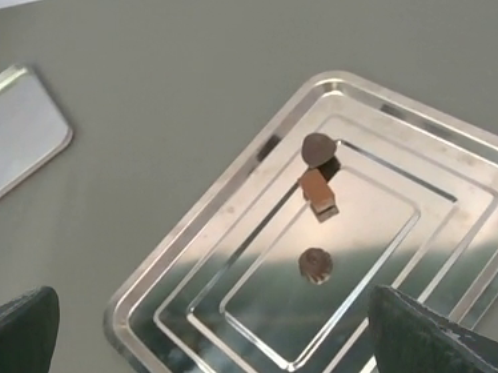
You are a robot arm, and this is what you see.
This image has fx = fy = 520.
viewer distance to the shiny steel tray seen at (239, 316): 45 centimeters
